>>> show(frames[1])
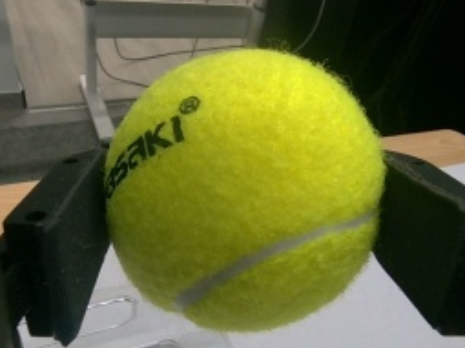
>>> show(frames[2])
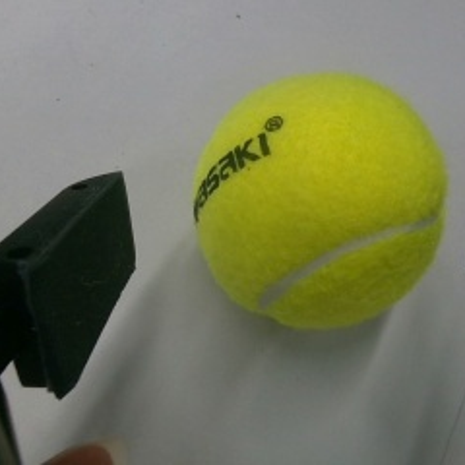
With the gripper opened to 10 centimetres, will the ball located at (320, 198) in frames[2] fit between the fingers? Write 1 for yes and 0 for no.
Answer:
1
